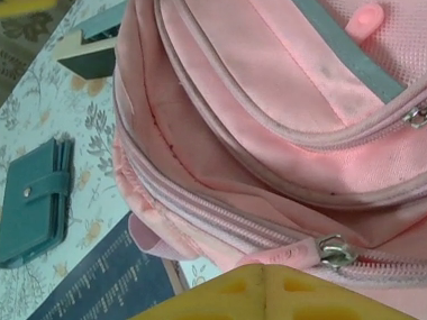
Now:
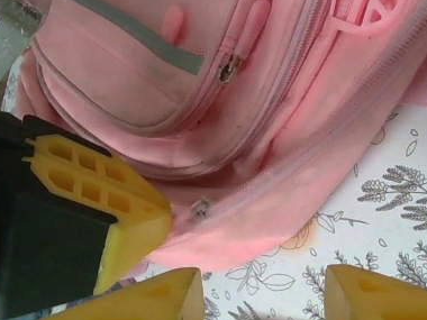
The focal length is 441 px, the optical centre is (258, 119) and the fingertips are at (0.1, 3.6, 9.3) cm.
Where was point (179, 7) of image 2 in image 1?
[382, 7]
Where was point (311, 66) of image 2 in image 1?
out of view
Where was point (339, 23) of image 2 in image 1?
out of view
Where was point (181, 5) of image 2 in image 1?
[386, 6]
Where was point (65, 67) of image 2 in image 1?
[198, 8]
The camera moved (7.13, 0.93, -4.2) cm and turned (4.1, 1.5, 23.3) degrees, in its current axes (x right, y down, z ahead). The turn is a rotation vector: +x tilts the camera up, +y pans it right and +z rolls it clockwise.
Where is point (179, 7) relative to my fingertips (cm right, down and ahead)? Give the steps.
Match in image 1: (382, 7)
Lens distortion: small
Corrected for the turn = (382, 7) rotated by (-4.1, -1.5, -23.3) degrees = (321, 3)
Shift in x = 321 - 179 = 142 px
Pixels from centre = 321 - 258 = 63 px
Depth = (focal length * move right - pixels from centre * move ahead) / shift = (441 * 7.13 - 63 * (-4.2)) / 142 = (3144.33 - (-264.6)) / 142 = 3408.93 / 142 = 24.0 cm
Right of the camera = (x - centre x) * depth / focal length = (179 - 258) * 24.0 / 441 = -4.3 cm
Down from the camera = (y - centre y) * depth / focal length = (7 - 119) * 24.0 / 441 = -6.1 cm
Offset = (right, down, depth) - fingertips = (-4.3, -6.1, 24.0) - (0.1, 3.6, 9.3) = (-4.4, -9.7, 14.7) cm
Between the fingers? no
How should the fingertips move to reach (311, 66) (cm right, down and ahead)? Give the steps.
Match in image 1: out of view, so can't triangulate
Depth by eye ≈ 20.2 cm
Right of the camera = (x - centre x) * depth / focal length = (311 - 258) * 20.2 / 441 = 2.4 cm
Down from the camera = (y - centre y) * depth / focal length = (66 - 119) * 20.2 / 441 = -2.4 cm
Offset = (right, down, depth) - fingertips = (2.4, -2.4, 20.2) - (0.1, 3.6, 9.3) = (2.3, -6.0, 10.9) cm
Between the fingers? no
